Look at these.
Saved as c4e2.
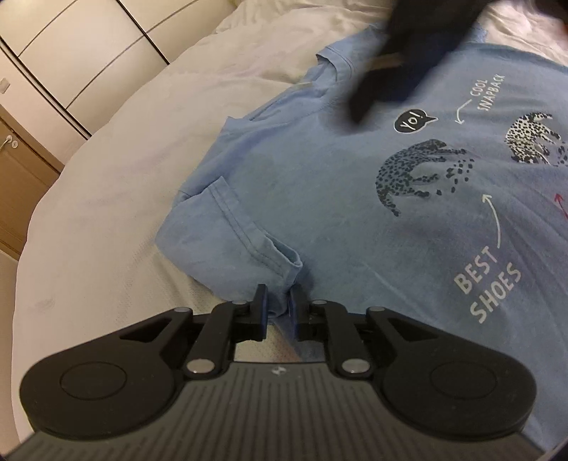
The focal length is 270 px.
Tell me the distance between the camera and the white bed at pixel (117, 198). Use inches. I'd estimate 14 inches.
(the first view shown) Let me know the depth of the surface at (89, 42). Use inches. 43 inches.
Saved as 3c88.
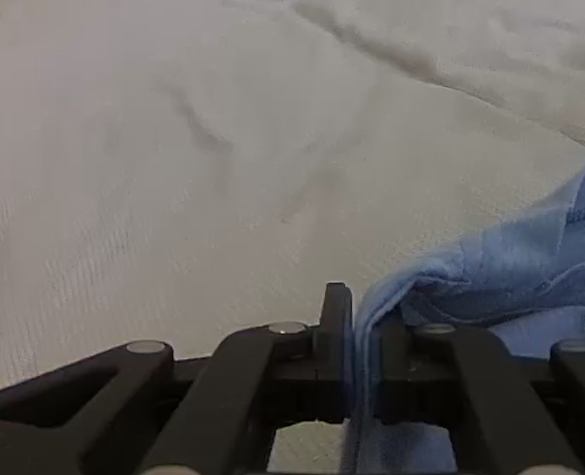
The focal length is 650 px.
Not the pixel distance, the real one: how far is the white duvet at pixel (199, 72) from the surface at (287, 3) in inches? I'd say 6 inches.
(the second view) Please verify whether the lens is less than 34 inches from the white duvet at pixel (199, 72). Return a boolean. true
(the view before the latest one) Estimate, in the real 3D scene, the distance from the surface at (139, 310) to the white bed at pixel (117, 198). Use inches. 9 inches or so.
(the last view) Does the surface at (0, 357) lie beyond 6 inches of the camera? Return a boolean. true
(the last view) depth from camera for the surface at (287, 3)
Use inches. Looks like 24 inches.
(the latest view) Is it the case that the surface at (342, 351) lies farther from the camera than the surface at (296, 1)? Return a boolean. false
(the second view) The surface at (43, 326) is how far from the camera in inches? The depth is 12 inches.
